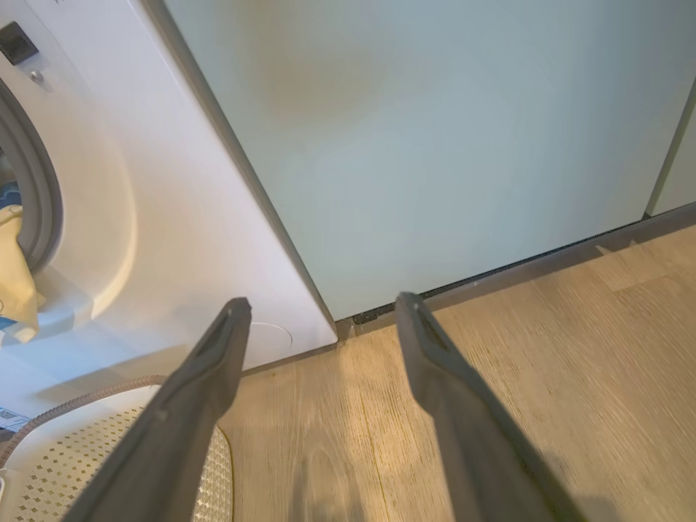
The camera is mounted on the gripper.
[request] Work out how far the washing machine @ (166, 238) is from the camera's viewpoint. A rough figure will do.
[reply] 327mm
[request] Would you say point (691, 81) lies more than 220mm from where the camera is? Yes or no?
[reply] yes
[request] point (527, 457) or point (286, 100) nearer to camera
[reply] point (527, 457)
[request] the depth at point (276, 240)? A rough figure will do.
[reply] 354mm
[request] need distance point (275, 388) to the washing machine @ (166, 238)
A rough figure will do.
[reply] 292mm
